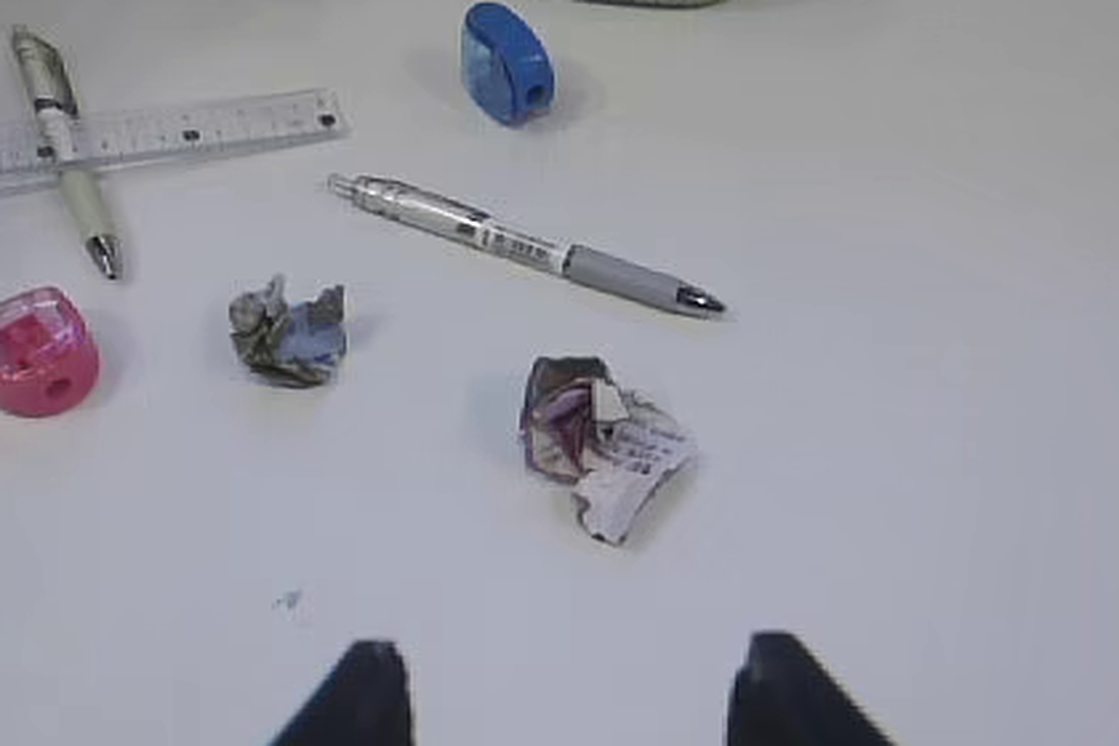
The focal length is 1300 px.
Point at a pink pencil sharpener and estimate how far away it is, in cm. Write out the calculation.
Pixel: (27, 350)
Edges: (3, 304), (57, 411)
Size in the image = sqrt((57 - 3)^2 + (411 - 304)^2) = 120 px
Physical size ≈ 3.9 cm
Distance = focal length * physical size / size in the image = 1300 * 3.9 / 120 = 42.2 cm
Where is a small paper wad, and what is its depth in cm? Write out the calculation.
Pixel: (598, 438)
Edges: (529, 390), (653, 495)
Size in the image = sqrt((653 - 529)^2 + (495 - 390)^2) = 162 px
Physical size ≈ 4.8 cm
Distance = focal length * physical size / size in the image = 1300 * 4.8 / 162 = 38.5 cm
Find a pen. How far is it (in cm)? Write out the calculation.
Pixel: (430, 211)
Edges: (329, 178), (720, 312)
Size in the image = sqrt((720 - 329)^2 + (312 - 178)^2) = 413 px
Physical size ≈ 15.1 cm
Distance = focal length * physical size / size in the image = 1300 * 15.1 / 413 = 47.5 cm
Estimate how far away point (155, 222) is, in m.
0.464
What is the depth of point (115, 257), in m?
0.445
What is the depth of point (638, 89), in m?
0.509
